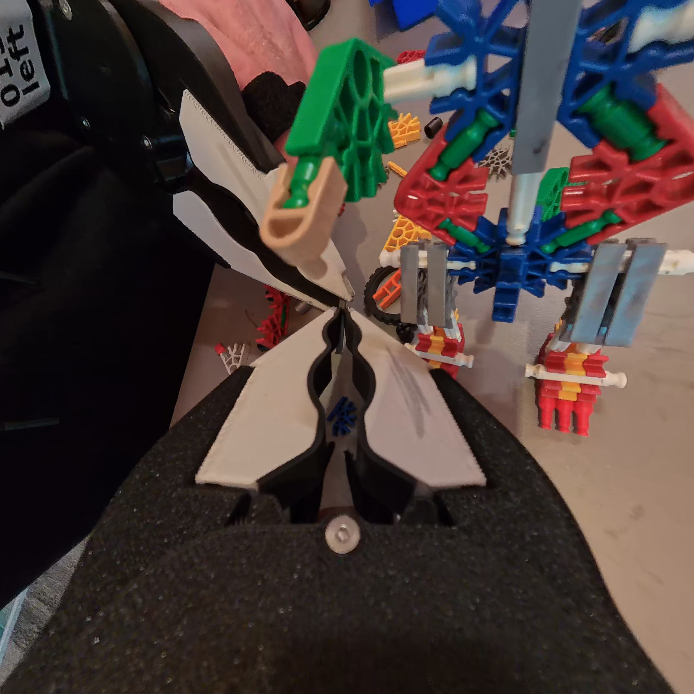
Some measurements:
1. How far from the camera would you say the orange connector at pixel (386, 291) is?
17.7 cm from the camera.
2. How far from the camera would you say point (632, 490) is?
11.6 cm from the camera.
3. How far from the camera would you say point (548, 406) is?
12.9 cm from the camera.
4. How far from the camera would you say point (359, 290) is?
19.3 cm from the camera.
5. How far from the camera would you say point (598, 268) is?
8.0 cm from the camera.
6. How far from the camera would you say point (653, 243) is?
7.4 cm from the camera.
